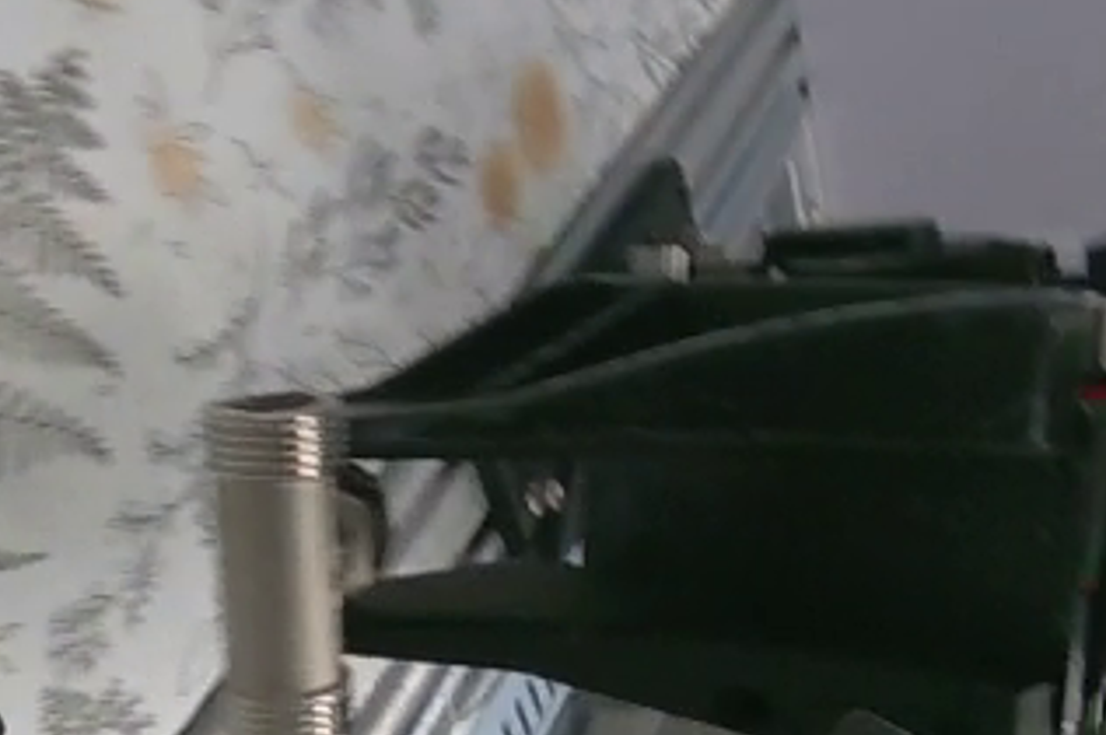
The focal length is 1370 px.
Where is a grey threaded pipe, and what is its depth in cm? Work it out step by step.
Pixel: (274, 449)
Opposite edges: (220, 576), (336, 574)
Apparent size = √((336 - 220)² + (576 - 574)²) = 116 px
Physical size ≈ 1.6 cm
Depth = focal length · physical size / apparent size = 1370 · 1.6 / 116 = 18.9 cm
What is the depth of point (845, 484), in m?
0.216
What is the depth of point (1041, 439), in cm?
18.7
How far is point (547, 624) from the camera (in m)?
0.217
